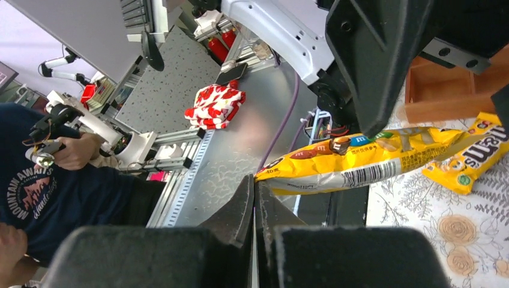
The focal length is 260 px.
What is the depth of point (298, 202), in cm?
49.2
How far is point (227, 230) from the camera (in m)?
0.073
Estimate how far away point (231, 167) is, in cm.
66.0
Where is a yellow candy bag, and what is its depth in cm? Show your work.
Location: (350, 161)
Opposite edges: (355, 134), (364, 185)
Size in pixels = sqrt((364 - 355)^2 + (185 - 134)^2) = 52 px
Physical size ≈ 2.9 cm
Distance from the camera = focal length * physical size / size in pixels = 260 * 2.9 / 52 = 14.5 cm
